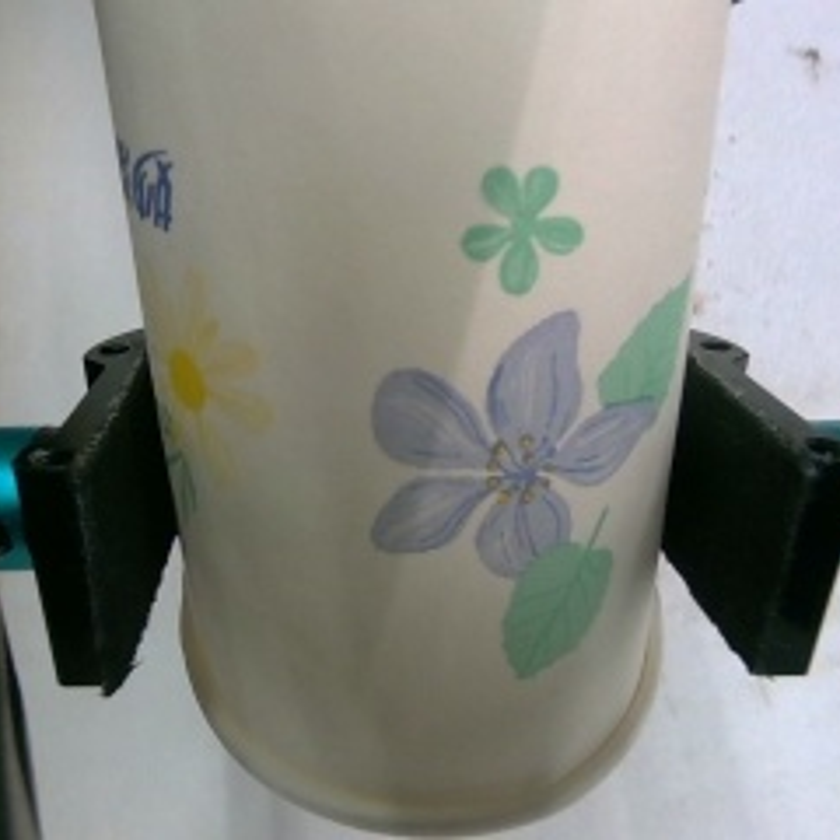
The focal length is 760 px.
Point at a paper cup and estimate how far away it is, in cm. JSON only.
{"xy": [414, 166], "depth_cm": 6.1}
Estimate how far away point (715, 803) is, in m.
0.164
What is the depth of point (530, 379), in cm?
7.0
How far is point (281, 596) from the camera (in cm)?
8.2
